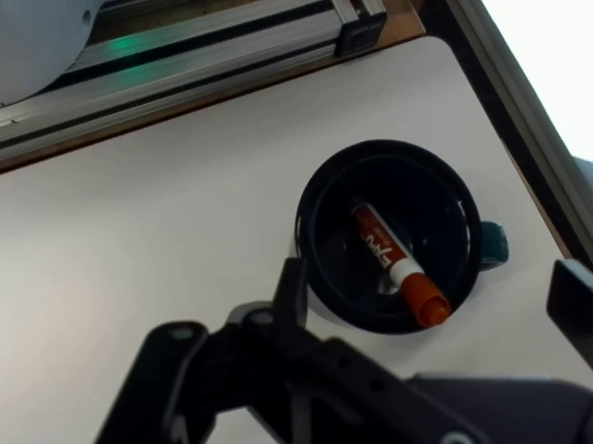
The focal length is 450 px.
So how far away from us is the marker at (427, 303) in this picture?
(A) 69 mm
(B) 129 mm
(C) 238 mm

(C)

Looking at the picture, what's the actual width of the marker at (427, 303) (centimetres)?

1.8 cm

